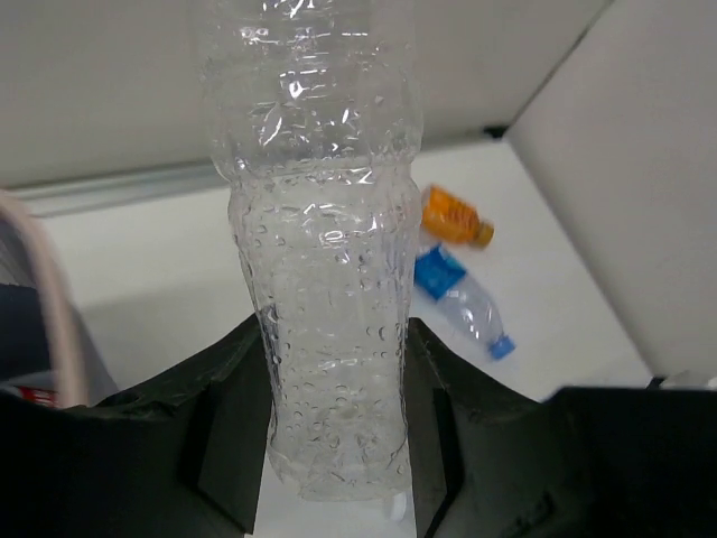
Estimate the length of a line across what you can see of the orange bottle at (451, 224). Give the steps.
Physical size ≈ 6.2 cm
Endpoints: (443, 239), (465, 203)
Apparent size = √((465 - 443)² + (239 - 203)²) = 42 px
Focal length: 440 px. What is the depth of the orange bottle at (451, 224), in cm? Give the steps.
Depth = focal length · physical size / apparent size = 440 · 6.2 / 42 = 65.0 cm
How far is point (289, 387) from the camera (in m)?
0.125
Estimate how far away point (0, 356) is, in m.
0.355
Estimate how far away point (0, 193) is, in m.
0.215
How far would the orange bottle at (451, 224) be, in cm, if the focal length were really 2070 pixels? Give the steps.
Depth = focal length · physical size / apparent size = 2070 · 6.2 / 42 = 305.6 cm
